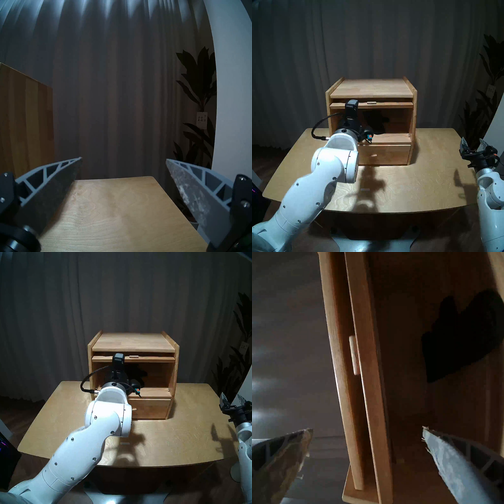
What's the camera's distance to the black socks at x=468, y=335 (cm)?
22.3 centimeters

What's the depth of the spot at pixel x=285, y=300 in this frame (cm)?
94.0 centimeters

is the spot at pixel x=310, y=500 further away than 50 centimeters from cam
yes

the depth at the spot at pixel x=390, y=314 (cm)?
44.7 centimeters

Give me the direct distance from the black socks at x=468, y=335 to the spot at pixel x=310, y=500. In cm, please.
150.4 centimeters

